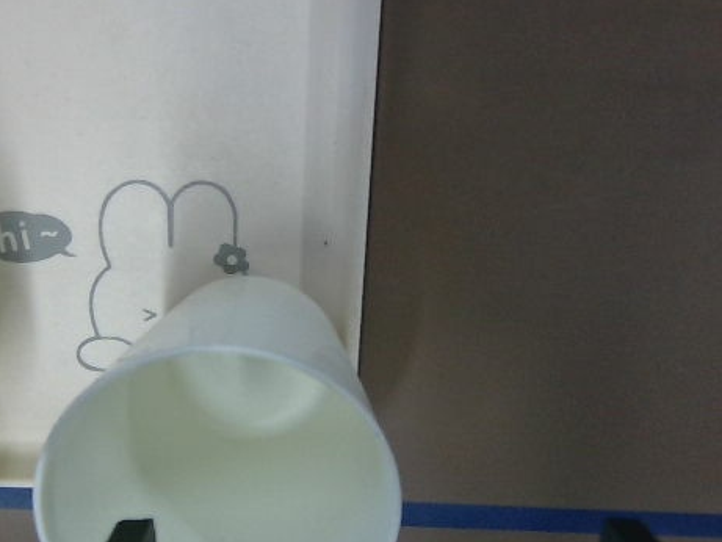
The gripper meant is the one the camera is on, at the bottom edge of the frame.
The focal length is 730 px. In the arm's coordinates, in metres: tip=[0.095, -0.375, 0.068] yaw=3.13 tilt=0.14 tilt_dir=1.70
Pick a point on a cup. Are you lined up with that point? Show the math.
Cup: at (232, 433)
Going straight down, the gripper lands at: (384, 532)
Gap right in the image: about -0.044 m
Gap up in the image: about -0.016 m, ignoring height (the point only appears above the landing spot because of the viewpoint)
Image right, in the arm's axes = (cos(yaw), sin(yaw)) = (cos(3.13), sin(3.13)) = (-1.000, 0.012)
Image up, in the arm's axes = (-sin(yaw), cos(yaw)) = (-0.012, -1.000)
Move = gap right * image right + gap up * image up = -0.044 * (-1.000, 0.012) + (-0.016) * (-0.012, -1.000) = (0.044, 0.015) m
Target = tip + move = (0.095, -0.375) + (0.044, 0.015) = (0.139, -0.360) m
Length of the move = sqrt(0.044^2 + 0.015^2) = 0.046 m
Lined up (within 0.02 m)? 0.046 >= 0.02, so no
